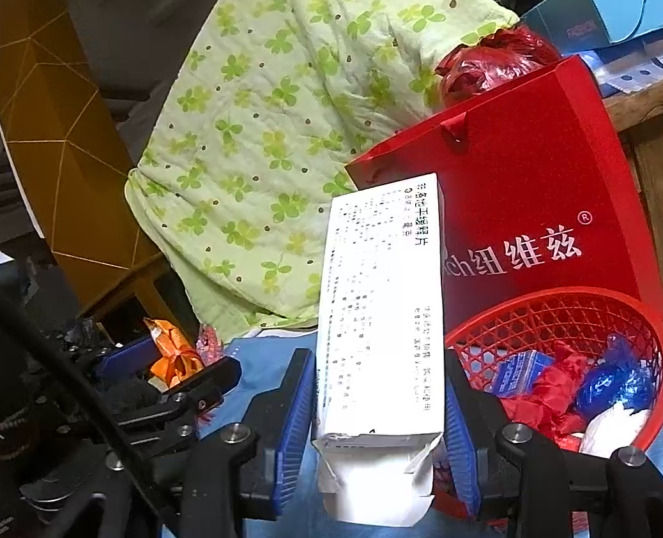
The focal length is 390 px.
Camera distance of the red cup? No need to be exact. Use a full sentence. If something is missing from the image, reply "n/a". n/a
What distance separates the surface at (616, 263) from the camera? No need to be exact. Use a full sentence. The camera sees the surface at (616, 263) at a depth of 30 centimeters.
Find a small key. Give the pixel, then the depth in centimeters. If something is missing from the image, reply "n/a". n/a
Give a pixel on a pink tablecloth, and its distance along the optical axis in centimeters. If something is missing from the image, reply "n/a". n/a
camera to the bag at (530, 162) distance pls
No need to be exact. Use a full sentence. If something is missing from the image, reply "n/a". The picture puts the bag at (530, 162) at a depth of 30 centimeters.
Need depth of the basket at (556, 309) from the camera. No need to be exact. Use a full sentence. If something is missing from the image, reply "n/a". In camera coordinates, the basket at (556, 309) has a depth of 34 centimeters.
Find a white printed box and give the pixel. If something is missing from the image, reply "n/a". (380, 309)
